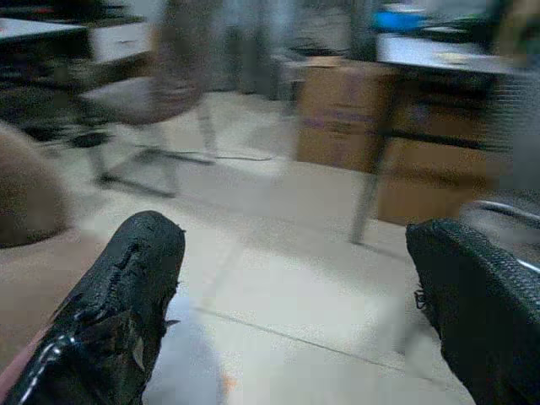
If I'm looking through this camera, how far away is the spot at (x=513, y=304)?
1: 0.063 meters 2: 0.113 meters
1: 0.063 meters
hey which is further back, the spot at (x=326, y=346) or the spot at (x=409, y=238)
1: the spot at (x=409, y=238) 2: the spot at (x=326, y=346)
2: the spot at (x=326, y=346)
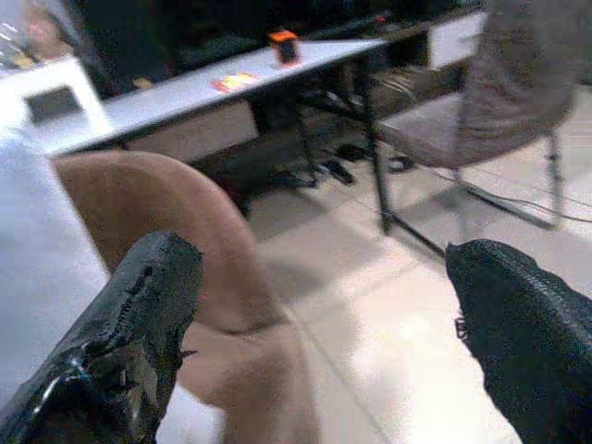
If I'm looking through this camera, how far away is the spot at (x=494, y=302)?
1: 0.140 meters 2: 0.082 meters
2: 0.082 meters
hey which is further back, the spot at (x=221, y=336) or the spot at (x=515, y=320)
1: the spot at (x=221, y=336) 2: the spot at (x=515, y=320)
1: the spot at (x=221, y=336)
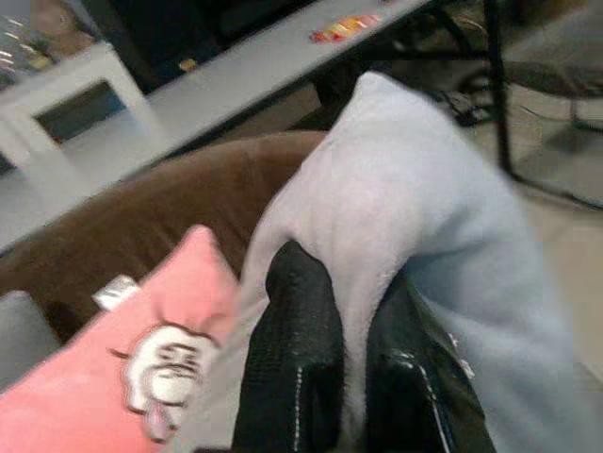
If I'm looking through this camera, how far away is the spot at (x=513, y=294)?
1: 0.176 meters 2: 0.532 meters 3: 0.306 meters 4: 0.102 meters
4: 0.102 meters
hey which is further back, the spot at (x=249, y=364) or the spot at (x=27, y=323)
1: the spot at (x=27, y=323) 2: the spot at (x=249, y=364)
1: the spot at (x=27, y=323)
